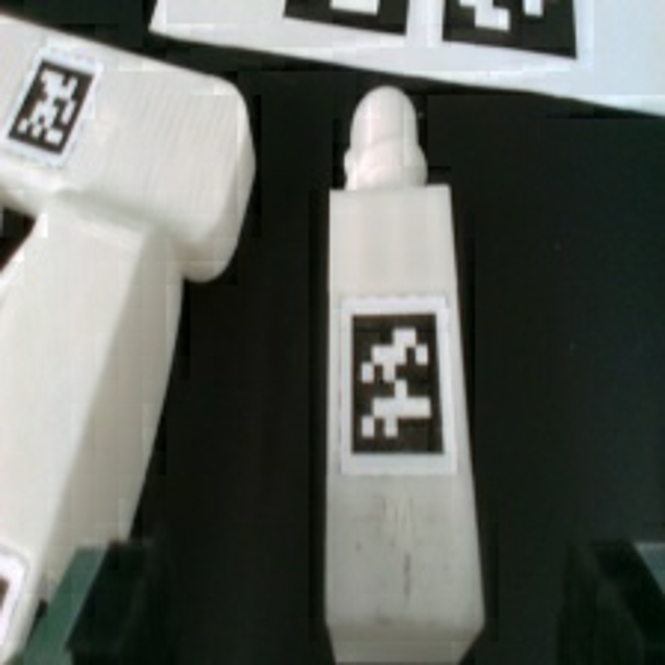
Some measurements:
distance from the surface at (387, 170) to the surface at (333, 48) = 64mm
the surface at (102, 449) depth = 113mm
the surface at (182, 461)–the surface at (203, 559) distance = 18mm
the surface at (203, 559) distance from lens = 126mm
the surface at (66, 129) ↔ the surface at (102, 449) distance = 64mm
